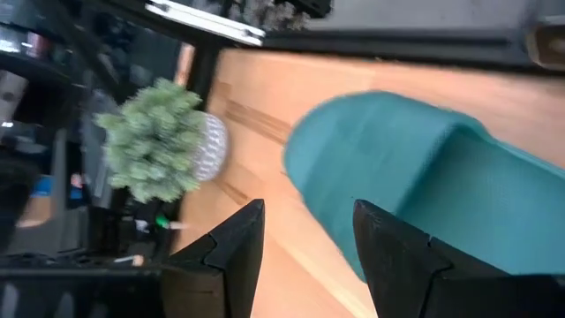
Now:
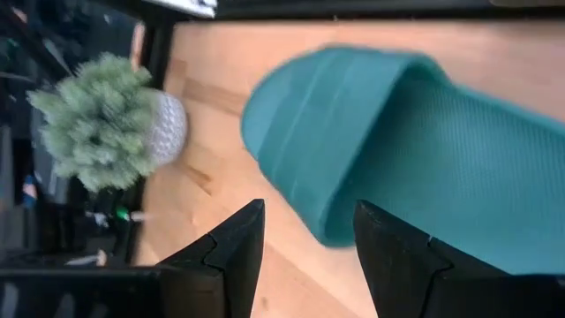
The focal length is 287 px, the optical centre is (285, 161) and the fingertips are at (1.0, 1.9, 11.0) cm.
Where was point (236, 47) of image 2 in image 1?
[280, 76]
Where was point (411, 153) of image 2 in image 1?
[451, 198]
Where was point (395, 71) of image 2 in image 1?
[440, 127]
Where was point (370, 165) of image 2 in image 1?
[411, 206]
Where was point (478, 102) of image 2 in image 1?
[517, 158]
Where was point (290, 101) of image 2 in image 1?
[338, 141]
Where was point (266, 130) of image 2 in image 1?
[310, 164]
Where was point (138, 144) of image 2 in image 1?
[186, 163]
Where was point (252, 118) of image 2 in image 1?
[296, 150]
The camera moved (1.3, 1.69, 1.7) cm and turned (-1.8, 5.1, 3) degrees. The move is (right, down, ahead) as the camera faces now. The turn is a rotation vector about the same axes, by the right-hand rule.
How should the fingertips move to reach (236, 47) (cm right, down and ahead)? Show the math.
Same point in image 1: (280, 76)
Lens distortion: small
Corrected for the turn = (280, 76) rotated by (1.8, -5.1, -3) degrees = (249, 67)
Disparity in y = 67 − 47 = 20 px
Pixels from centre = 67 − 161 = -94 px
Depth = (focal length × move down − pixels from centre × move ahead) / disparity = (287 × 1.69 − (-94) × 1.7) / 20 = (485.03 − (-159.8)) / 20 = 644.83 / 20 = 32.2 cm
Right of the camera = (x − centre x) × depth / focal length = (236 − 285) × 32.2 / 287 = -5.5 cm
Down from the camera = (y − centre y) × depth / focal length = (47 − 161) × 32.2 / 287 = -12.8 cm
Offset = (right, down, depth) − fingertips = (-5.5, -12.8, 32.2) − (1.0, 1.9, 11.0) = (-6.5, -14.7, 21.2) cm
Between the fingers? no
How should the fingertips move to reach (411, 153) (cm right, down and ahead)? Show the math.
Same point in image 1: (451, 198)
Lens distortion: small
Corrected for the turn = (451, 198) rotated by (1.8, -5.1, -3) degrees = (419, 180)
Disparity in y = 180 − 153 = 27 px
Pixels from centre = 180 − 161 = 19 px
Depth = (focal length × move down − pixels from centre × move ahead) / disparity = (287 × 1.69 − 19 × 1.7) / 27 = (485.03 − 32.3) / 27 = 452.73 / 27 = 16.8 cm
Right of the camera = (x − centre x) × depth / focal length = (411 − 285) × 16.8 / 287 = 7.4 cm
Down from the camera = (y − centre y) × depth / focal length = (153 − 161) × 16.8 / 287 = -0.5 cm
Offset = (right, down, depth) − fingertips = (7.4, -0.5, 16.8) − (1.0, 1.9, 11.0) = (6.4, -2.4, 5.8) cm
Between the fingers? no
